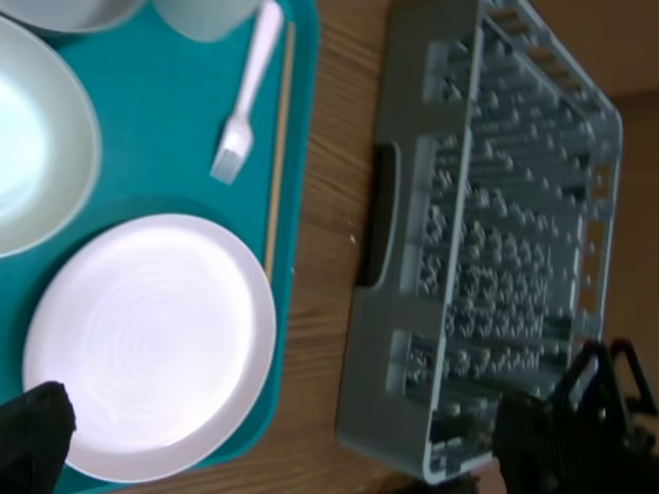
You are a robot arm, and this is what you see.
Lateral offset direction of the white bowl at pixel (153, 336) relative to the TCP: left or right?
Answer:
Left.
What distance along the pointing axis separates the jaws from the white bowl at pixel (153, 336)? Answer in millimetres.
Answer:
Approximately 190 mm.
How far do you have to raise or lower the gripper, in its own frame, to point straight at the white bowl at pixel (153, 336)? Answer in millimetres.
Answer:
127 mm down.
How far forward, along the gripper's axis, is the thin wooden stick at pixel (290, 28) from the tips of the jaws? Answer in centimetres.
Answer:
Approximately 35.9 cm.
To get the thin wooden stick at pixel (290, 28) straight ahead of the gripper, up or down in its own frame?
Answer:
Up.
